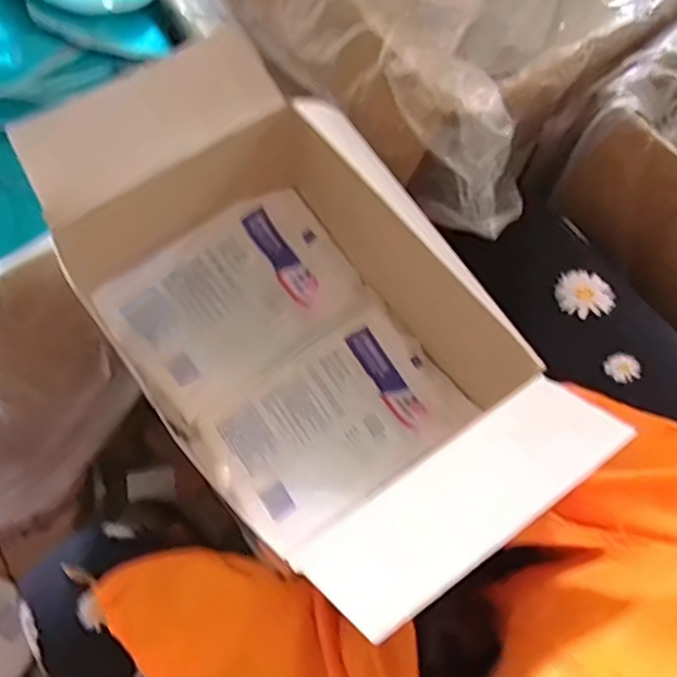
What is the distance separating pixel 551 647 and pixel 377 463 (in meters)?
0.179

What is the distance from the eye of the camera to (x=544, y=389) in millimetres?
395

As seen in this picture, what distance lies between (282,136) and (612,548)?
1.229 ft

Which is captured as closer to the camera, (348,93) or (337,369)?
(337,369)

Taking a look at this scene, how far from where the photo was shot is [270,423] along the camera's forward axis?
19.61 inches

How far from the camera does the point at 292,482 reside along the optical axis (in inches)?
19.07

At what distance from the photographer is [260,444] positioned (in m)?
0.493

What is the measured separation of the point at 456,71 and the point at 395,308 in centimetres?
21.0

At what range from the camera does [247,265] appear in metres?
0.545

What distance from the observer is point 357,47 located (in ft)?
1.896

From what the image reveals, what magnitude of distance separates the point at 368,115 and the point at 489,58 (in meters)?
0.173

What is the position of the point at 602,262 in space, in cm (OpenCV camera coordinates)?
(21.9, -6.3, 55.4)

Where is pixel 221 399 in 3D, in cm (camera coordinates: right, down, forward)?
(-8.9, 4.7, 50.3)

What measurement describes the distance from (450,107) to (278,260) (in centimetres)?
19.3

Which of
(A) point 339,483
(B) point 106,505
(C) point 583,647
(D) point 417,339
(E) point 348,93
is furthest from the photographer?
(B) point 106,505

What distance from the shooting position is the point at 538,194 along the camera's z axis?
60.2 cm

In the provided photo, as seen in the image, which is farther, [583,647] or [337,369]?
[337,369]

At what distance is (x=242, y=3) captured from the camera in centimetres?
69.3

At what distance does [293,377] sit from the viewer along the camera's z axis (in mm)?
509

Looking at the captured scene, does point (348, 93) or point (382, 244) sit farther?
point (348, 93)

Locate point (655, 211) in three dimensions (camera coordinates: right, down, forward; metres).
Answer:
(0.276, -0.111, 0.581)

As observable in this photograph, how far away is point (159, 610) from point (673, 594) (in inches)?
11.99

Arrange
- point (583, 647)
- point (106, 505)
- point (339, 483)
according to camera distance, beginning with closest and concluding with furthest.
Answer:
point (583, 647) → point (339, 483) → point (106, 505)
